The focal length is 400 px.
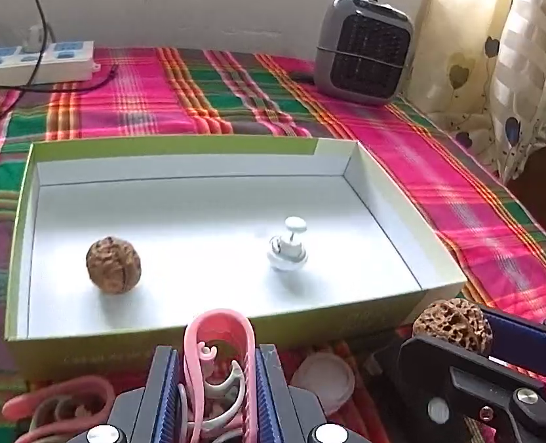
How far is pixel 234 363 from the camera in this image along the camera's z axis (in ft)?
0.394

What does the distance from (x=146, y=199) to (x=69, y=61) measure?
22.9 centimetres

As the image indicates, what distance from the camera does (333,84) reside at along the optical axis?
47.2cm

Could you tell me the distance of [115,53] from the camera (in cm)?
46.0

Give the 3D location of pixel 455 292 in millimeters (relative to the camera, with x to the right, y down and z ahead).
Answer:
(112, 40, 224)

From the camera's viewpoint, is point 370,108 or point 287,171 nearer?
point 287,171

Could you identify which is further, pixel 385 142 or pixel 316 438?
pixel 385 142

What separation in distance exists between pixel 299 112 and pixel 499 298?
275 mm

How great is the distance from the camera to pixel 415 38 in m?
0.732

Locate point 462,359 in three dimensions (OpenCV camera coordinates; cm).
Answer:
(6.1, 4.2, 11.3)

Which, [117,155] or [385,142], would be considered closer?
[117,155]

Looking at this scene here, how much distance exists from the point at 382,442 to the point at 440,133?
441mm

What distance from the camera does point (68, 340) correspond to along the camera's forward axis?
0.433ft

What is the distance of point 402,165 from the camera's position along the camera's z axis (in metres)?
0.390

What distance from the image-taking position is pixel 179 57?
1.593 ft

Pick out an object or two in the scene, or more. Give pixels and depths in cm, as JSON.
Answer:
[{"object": "pink clip", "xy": [217, 372], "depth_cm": 11.9}]

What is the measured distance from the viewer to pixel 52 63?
0.353 m

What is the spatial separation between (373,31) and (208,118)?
23.6 centimetres
